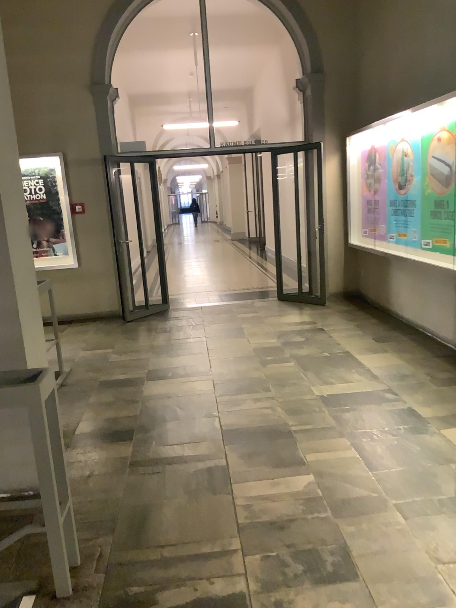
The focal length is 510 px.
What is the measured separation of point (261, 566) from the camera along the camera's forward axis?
2.13m

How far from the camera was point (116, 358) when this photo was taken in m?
4.96

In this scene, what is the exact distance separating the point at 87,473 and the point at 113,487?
246mm

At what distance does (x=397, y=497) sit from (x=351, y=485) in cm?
23

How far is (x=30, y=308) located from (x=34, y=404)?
2.56 feet

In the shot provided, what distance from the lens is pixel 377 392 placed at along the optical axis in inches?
151

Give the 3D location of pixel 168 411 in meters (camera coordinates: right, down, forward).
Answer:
(-0.43, 0.78, 3.72)

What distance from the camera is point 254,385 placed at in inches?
162

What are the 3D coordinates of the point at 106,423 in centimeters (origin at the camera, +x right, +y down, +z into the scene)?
(-85, 84, 359)

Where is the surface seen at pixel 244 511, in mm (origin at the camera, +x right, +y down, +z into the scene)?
(81, 1011, 2498)

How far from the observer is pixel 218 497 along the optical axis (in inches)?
104

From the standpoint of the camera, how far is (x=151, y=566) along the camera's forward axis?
2.17m

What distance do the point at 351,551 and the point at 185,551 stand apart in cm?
72

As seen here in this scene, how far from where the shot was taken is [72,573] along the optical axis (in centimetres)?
214

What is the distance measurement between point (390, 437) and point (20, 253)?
93.5 inches

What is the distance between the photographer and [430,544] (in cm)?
217

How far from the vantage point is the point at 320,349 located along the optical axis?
16.2 feet

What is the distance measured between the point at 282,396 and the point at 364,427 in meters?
0.75
